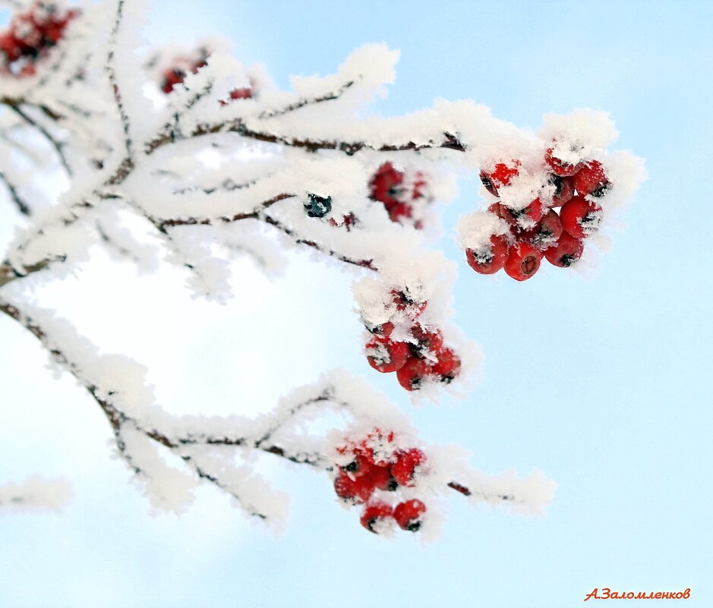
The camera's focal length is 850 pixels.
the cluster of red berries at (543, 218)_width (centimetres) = 3.4
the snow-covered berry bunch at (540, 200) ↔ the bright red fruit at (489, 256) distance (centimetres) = 1.6
